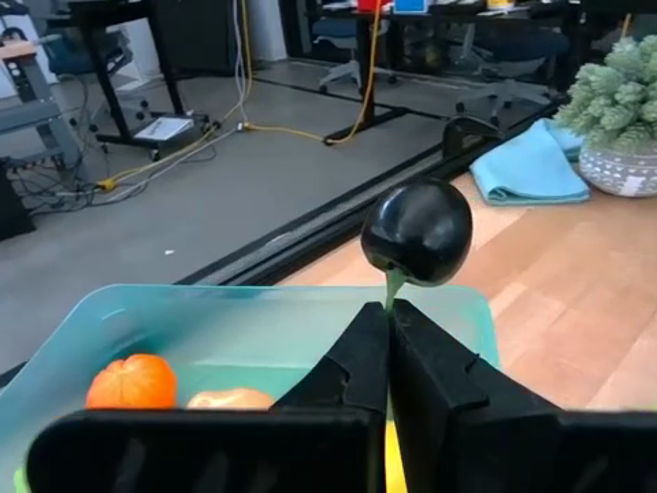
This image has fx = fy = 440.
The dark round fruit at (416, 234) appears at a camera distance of 9.7 centimetres.
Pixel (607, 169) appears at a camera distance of 42.6 centimetres.
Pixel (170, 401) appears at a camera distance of 27.1 centimetres.
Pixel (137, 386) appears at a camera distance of 26.1 centimetres.
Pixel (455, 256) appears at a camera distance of 9.9 centimetres.
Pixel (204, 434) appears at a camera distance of 3.5 centimetres.
